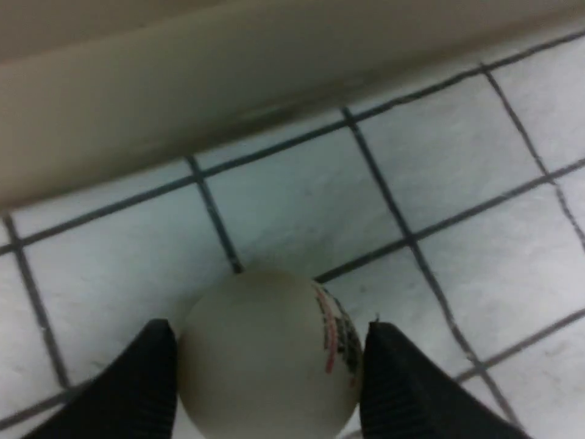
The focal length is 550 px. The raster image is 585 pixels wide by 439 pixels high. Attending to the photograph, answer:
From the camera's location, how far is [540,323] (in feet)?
0.544

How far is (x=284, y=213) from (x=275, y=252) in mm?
12

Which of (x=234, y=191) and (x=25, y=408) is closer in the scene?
(x=25, y=408)

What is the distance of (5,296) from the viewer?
0.443 feet

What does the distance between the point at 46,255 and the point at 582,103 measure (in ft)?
0.598

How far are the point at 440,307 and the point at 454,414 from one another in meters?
0.081

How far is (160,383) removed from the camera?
0.328 feet

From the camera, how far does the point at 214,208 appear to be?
0.507 feet

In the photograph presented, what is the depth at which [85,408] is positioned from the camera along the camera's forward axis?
80 mm

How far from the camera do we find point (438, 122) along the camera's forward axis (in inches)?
7.23

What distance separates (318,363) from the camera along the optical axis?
0.107 meters

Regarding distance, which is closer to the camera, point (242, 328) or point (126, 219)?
point (242, 328)

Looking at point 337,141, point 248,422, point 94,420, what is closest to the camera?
point 94,420

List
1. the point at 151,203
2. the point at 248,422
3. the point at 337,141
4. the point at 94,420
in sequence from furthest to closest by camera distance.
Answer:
the point at 337,141
the point at 151,203
the point at 248,422
the point at 94,420

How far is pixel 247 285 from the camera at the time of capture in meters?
0.117

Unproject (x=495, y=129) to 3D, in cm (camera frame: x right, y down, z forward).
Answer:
(6.7, -3.0, 18.8)

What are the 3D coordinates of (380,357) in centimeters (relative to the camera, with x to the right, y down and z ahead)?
(1.6, 2.6, 10.3)

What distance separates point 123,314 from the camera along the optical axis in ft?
0.459

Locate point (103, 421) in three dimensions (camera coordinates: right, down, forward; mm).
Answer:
(-27, 29, 77)

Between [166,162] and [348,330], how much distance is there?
0.227ft

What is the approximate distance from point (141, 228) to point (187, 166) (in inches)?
0.89

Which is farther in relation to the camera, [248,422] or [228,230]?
[228,230]

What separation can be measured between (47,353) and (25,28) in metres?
0.092
